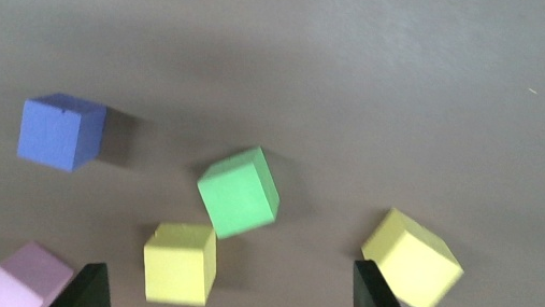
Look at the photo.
Which way the purple cube @ (61, 126) moves to reach the green cube @ (239, 193), left or right in the image: right.
The horizontal direction the green cube @ (239, 193) must move in the image to reach the pink block @ (26, 282) is left.
The vertical direction in the picture that takes the pink block @ (26, 282) to the green cube @ (239, 193) is up.
In image terms, the vertical direction the green cube @ (239, 193) must move to reach the purple cube @ (61, 126) is up.
